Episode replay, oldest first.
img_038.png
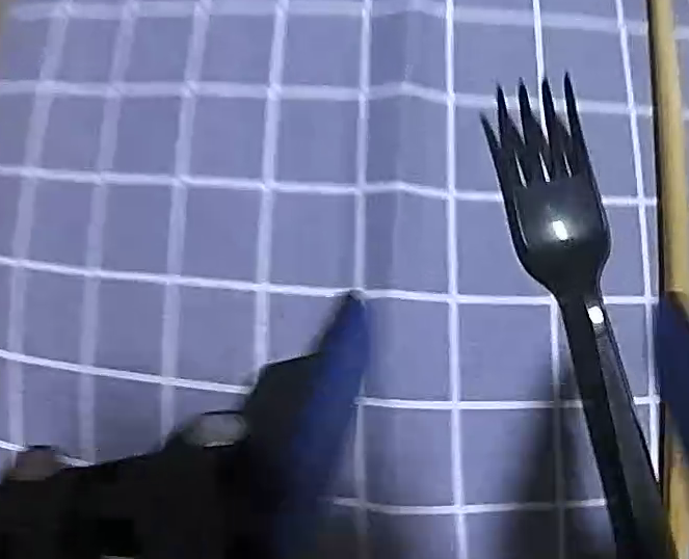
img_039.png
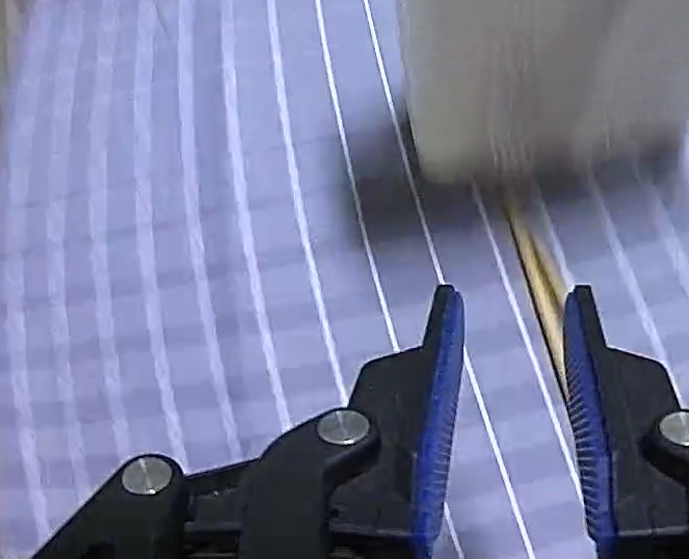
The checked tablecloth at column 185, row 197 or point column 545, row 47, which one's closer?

Point column 545, row 47

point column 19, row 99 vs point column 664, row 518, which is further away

Point column 19, row 99

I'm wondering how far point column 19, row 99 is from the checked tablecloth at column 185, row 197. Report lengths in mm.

Around 145 mm

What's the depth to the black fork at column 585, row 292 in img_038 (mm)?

Around 160 mm

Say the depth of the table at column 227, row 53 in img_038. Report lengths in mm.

Around 183 mm

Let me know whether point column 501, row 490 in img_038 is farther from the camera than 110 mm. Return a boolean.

True

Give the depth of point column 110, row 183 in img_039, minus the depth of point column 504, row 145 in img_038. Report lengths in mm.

148 mm

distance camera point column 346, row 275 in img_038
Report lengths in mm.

Around 171 mm

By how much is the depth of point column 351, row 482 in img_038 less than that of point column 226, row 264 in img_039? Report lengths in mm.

130 mm

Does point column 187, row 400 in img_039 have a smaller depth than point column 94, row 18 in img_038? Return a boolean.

False

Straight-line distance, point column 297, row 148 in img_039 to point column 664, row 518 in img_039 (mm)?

Around 269 mm

